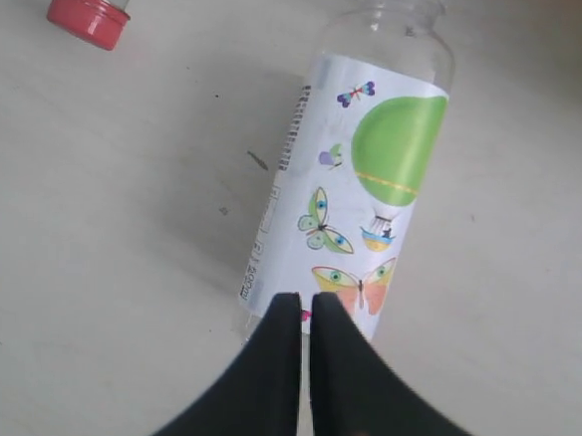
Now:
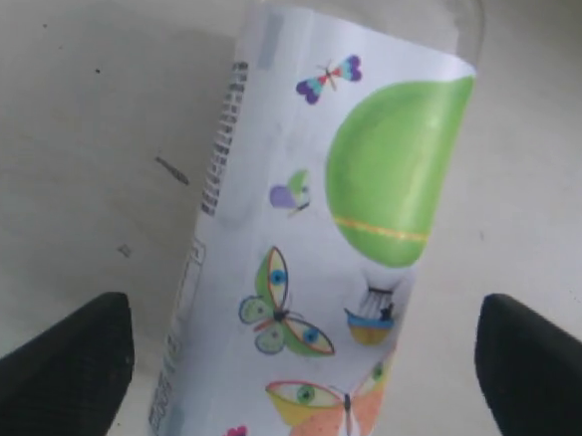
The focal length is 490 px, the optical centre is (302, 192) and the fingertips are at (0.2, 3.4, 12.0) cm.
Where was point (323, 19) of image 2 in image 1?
[354, 62]
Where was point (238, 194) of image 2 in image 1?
[301, 157]
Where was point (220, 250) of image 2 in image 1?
[289, 189]
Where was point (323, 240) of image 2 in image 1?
[349, 185]
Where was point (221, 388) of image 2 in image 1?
[286, 268]
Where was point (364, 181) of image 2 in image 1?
[374, 152]
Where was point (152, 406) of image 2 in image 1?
[243, 285]
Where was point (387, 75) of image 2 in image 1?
[390, 92]
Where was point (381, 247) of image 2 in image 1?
[384, 192]
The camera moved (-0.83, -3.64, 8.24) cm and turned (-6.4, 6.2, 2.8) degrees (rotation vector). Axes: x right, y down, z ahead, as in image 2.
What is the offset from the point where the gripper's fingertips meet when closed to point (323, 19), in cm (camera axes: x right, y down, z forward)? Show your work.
In image 1: (354, 62)
Lens distortion: small, but the shift is too small to rely on once the turn is undone
Estimated depth ≈ 10.7 cm
Right of the camera = (x − centre x) × depth / focal length = (323 − 302) × 10.7 / 490 = 0.5 cm
Down from the camera = (y − centre y) × depth / focal length = (19 − 192) × 10.7 / 490 = -3.8 cm
Offset = (right, down, depth) − fingertips = (0.5, -3.8, 10.7) − (0.2, 3.4, 12.0) = (0.3, -7.2, -1.3) cm
Between the fingers? no
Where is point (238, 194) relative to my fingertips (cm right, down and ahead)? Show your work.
In image 1: (301, 157)
Lens distortion: small
Without the rotation = (301, 157) rotated by (6.4, -6.2, -2.8) degrees = (244, 102)
Shift in y = 102 − 194 = -92 px
Pixels from centre = 102 − 192 = -90 px
Depth = (focal length × move down − pixels from centre × move ahead) / shift = (490 × (-3.64) − (-90) × 8.24) / (-92) = (-1783.6 − (-741.6)) / (-92) = -1042 / (-92) = 11.3 cm
Right of the camera = (x − centre x) × depth / focal length = (238 − 302) × 11.3 / 490 = -1.5 cm
Down from the camera = (y − centre y) × depth / focal length = (194 − 192) × 11.3 / 490 = 0.0 cm
Offset = (right, down, depth) − fingertips = (-1.5, 0.0, 11.3) − (0.2, 3.4, 12.0) = (-1.7, -3.4, -0.7) cm
Between the fingers? no
